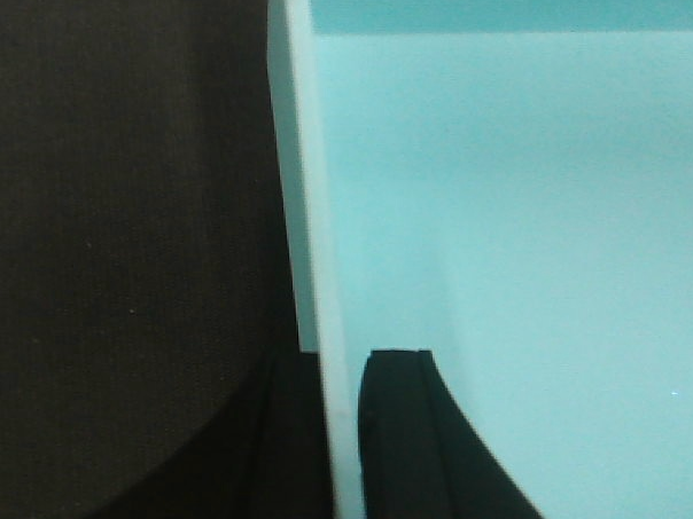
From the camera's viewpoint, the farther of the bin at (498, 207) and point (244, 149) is point (244, 149).
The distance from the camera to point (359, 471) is 83 mm.
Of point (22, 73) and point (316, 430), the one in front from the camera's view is point (316, 430).
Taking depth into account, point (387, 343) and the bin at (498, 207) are 64 mm apart.
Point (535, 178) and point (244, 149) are 120 mm apart.
